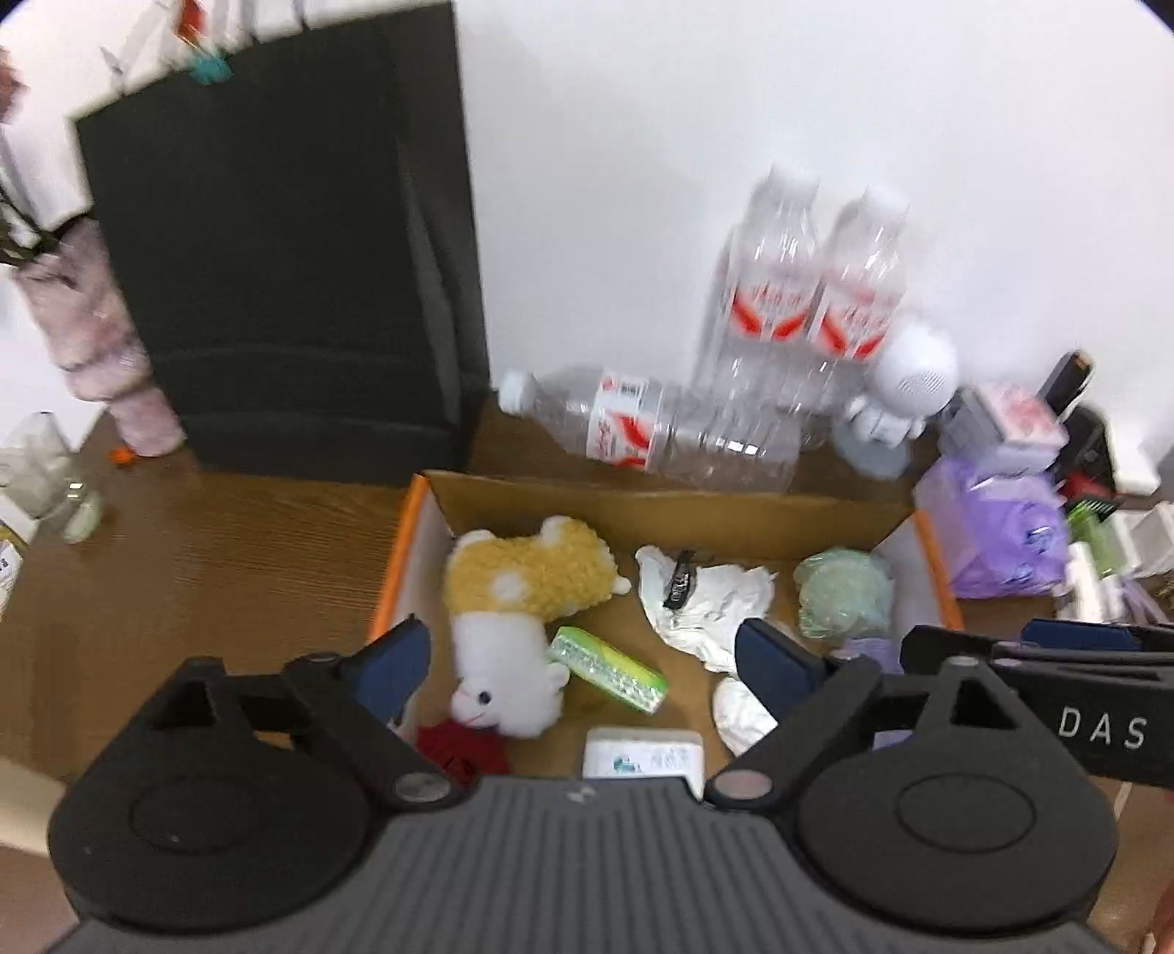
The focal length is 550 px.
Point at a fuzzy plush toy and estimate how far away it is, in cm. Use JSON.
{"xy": [503, 588], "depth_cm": 29.3}
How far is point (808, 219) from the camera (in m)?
0.30
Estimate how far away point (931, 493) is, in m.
0.38
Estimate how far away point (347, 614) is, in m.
0.34
